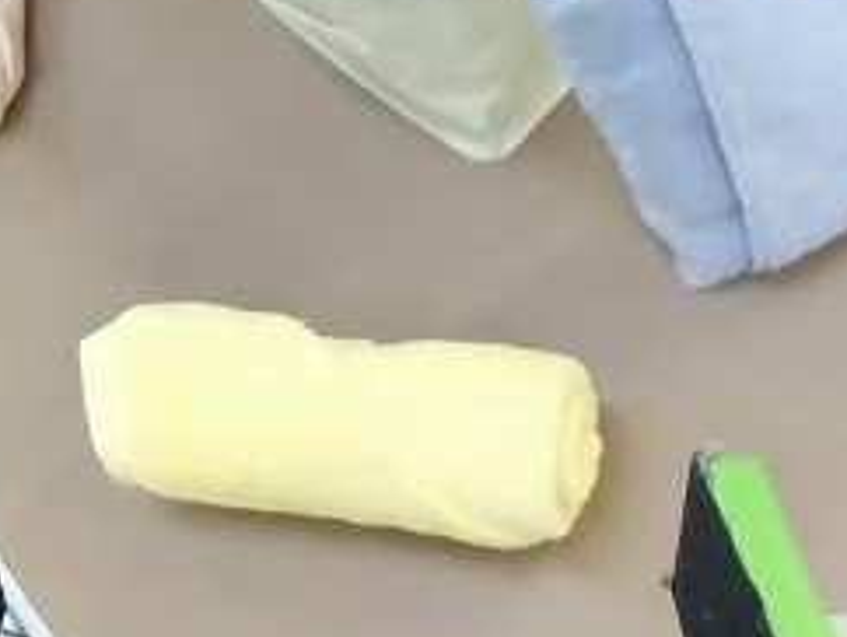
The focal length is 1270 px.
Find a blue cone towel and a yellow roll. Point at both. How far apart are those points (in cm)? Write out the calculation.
Blue cone towel: at (768, 106), depth ≈ 48.1 cm
Yellow roll: at (215, 404), depth ≈ 54.2 cm
Offset in the image plane ≈ 25.7 cm
Depth offset = 54.2 − 48.1 = 6.1 cm
Straight-line distance = √(offset in the image plane² + depth offset²) = √(25.7² + 6.1²) = 26.4 cm
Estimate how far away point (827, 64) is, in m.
0.49
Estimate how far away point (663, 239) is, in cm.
58.2
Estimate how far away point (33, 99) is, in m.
0.79
